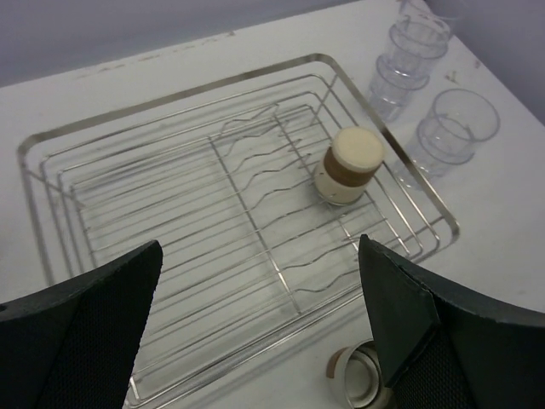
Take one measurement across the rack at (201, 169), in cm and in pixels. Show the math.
Actual size ≈ 32.9 cm
Opposite edges: (165, 96), (297, 334)
Apparent size = √((297 − 165)² + (334 − 96)²) = 272 px
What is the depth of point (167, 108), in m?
0.520
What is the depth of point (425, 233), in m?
0.481
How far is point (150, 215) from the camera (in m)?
0.444
